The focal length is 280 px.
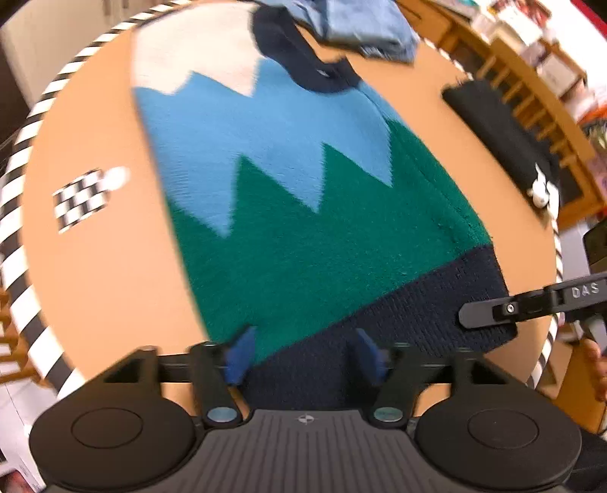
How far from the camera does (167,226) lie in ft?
0.721

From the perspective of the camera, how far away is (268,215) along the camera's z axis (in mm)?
215

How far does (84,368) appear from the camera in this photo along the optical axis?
0.168 meters

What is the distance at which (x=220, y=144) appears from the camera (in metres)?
0.220

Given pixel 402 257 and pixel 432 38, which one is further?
pixel 432 38

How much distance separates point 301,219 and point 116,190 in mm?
170

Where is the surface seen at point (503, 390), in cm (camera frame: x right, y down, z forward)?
(5.9, 3.5, 6.2)

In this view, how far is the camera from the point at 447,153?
34.0cm

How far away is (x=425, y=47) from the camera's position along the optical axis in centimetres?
46.9

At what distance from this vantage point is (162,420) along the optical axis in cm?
5.6

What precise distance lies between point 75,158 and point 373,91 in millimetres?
330

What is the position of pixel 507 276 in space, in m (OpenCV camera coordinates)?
(0.275, 0.009, 0.307)

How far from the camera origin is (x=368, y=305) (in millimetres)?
207

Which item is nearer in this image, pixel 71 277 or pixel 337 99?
pixel 71 277

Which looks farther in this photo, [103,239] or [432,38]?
[432,38]

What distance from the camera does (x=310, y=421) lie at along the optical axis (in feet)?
0.201

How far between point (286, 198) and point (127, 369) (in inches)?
6.86

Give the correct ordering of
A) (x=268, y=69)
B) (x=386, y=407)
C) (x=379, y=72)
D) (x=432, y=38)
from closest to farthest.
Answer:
1. (x=386, y=407)
2. (x=268, y=69)
3. (x=379, y=72)
4. (x=432, y=38)

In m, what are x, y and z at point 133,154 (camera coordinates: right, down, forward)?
(-0.161, -0.112, 0.231)

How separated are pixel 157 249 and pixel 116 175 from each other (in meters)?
0.092

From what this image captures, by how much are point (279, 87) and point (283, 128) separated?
64mm

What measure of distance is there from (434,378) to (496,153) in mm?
472

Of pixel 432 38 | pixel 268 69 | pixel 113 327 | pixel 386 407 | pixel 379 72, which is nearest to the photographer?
pixel 386 407
